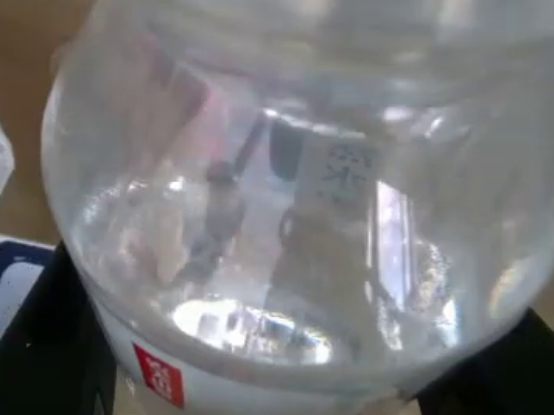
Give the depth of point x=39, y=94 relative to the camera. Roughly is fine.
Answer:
roughly 0.43 m
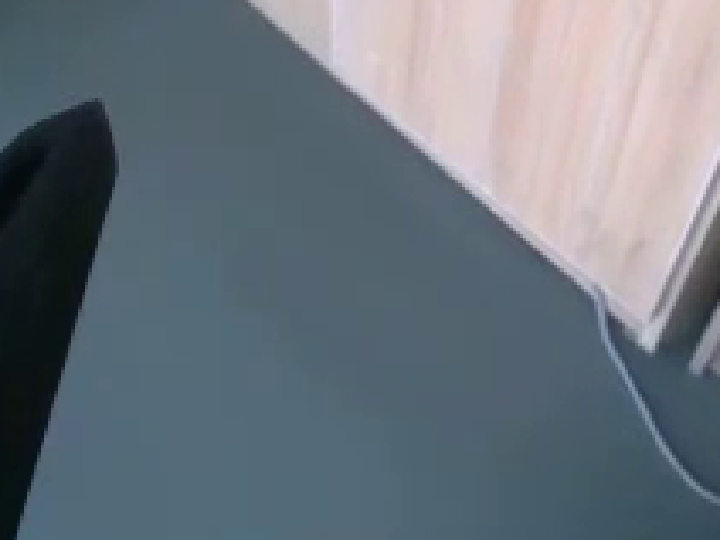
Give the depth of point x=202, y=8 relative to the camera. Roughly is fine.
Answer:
roughly 1.29 m
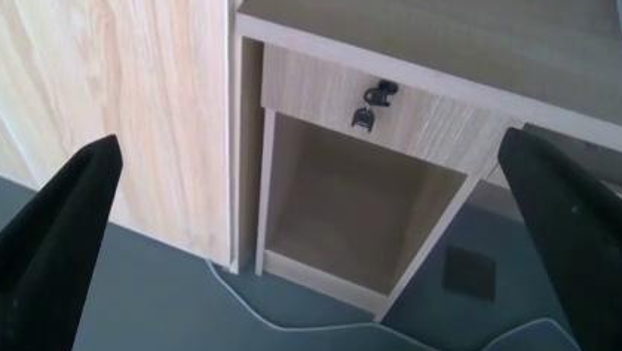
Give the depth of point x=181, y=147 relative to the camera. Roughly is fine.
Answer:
roughly 0.68 m
